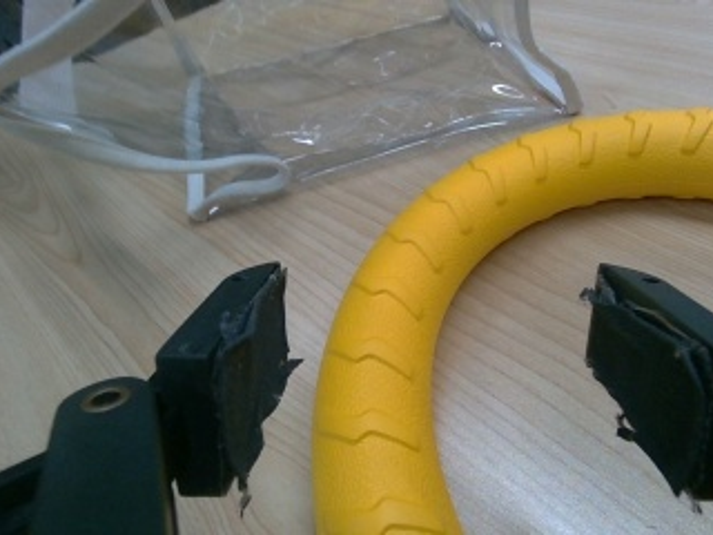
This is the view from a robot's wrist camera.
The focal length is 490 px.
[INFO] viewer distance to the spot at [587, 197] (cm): 22.0
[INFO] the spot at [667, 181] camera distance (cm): 21.3
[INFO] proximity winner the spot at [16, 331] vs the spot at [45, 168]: spot at [16, 331]
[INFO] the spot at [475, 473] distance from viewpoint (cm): 16.5
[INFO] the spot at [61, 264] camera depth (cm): 29.3
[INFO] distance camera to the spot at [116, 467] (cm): 5.7
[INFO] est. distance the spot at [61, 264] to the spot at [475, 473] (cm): 25.8
